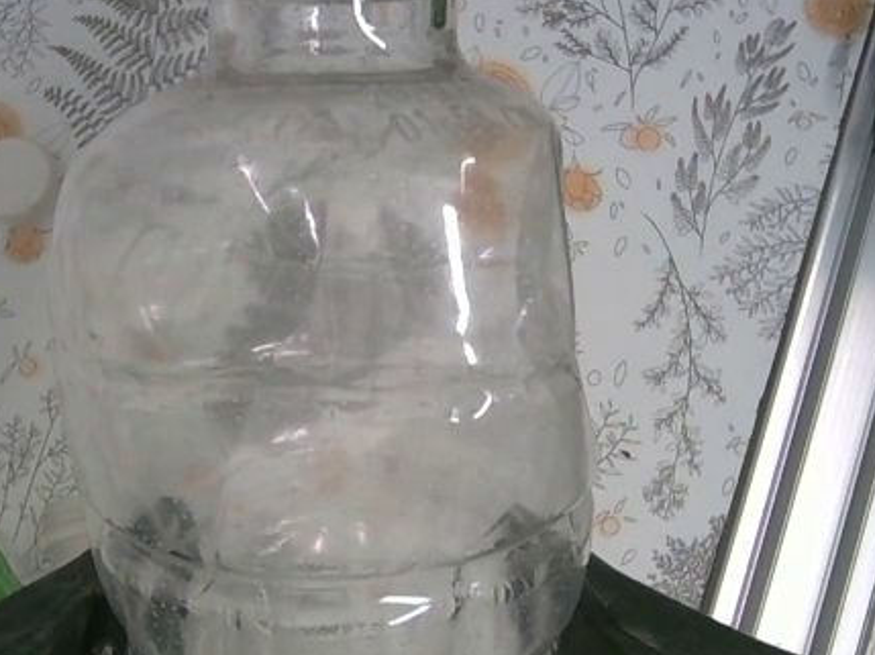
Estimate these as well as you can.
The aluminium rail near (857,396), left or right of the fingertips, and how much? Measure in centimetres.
Roughly 21 cm to the right.

